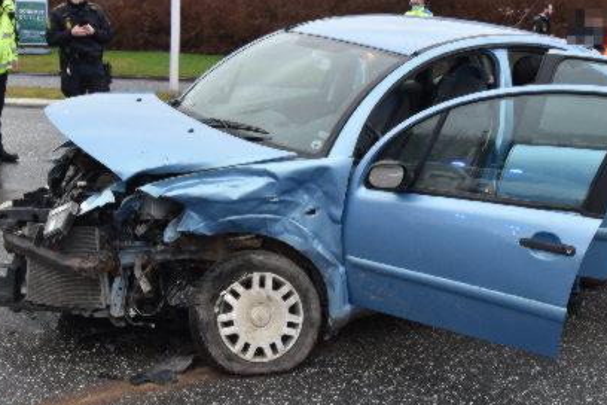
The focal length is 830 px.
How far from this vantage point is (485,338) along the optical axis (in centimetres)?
362

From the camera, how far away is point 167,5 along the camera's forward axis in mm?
26405

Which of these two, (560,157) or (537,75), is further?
(537,75)

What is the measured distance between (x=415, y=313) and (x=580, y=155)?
103 centimetres

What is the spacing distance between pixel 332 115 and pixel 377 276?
2.82 ft

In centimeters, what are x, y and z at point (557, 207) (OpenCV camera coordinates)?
(109, 2, 362)

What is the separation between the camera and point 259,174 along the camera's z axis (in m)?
3.67

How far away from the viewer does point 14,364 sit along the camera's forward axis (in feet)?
12.7

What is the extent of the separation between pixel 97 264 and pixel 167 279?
0.37 metres

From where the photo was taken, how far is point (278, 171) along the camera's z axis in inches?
145

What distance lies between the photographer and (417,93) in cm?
448

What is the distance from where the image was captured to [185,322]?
436cm

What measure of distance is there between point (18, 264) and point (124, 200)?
0.75 metres

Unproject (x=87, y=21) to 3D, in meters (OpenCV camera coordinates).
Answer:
(-2.41, -2.01, 9.12)

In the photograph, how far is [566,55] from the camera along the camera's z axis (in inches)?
184

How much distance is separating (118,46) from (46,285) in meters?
24.3

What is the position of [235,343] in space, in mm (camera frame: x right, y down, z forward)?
(-313, 646, 3827)

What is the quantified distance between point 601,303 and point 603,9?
2.34 m

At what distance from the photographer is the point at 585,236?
3.47 metres

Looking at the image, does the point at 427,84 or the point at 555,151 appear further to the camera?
the point at 427,84

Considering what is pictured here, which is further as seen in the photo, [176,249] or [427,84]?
[427,84]
